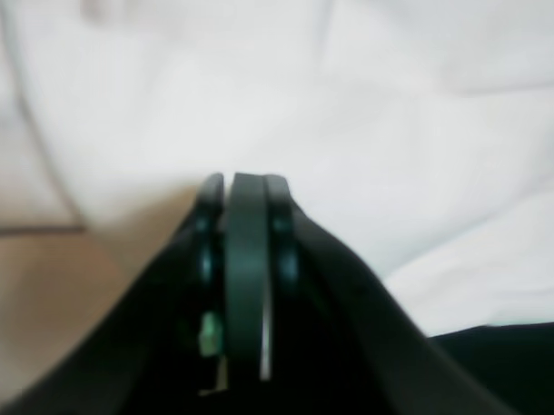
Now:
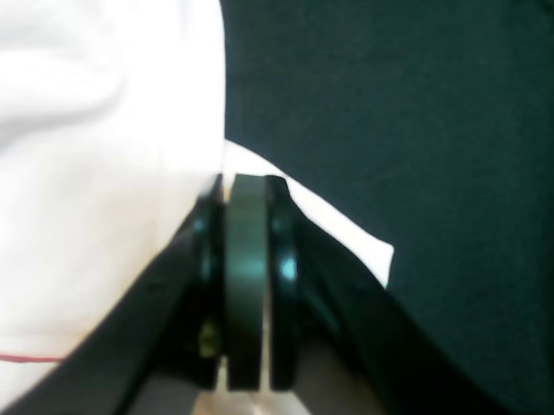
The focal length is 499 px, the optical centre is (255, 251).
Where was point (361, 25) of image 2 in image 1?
out of view
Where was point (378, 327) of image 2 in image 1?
on the gripper
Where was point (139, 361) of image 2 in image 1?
on the gripper
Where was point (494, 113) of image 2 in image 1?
out of view
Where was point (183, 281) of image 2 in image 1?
on the gripper
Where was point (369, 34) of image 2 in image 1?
out of view
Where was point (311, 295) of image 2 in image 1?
on the gripper
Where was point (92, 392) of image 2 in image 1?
on the gripper
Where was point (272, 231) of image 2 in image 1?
on the gripper
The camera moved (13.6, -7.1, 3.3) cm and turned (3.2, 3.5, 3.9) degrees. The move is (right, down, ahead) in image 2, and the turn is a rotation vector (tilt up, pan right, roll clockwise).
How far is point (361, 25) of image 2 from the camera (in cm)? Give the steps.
Same point in image 1: out of view, so can't triangulate
Depth by eye ≈ 16.5 cm
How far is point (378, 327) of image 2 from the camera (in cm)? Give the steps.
Same point in image 1: it moves with the camera, so can't triangulate
Depth by eye ≈ 7.4 cm
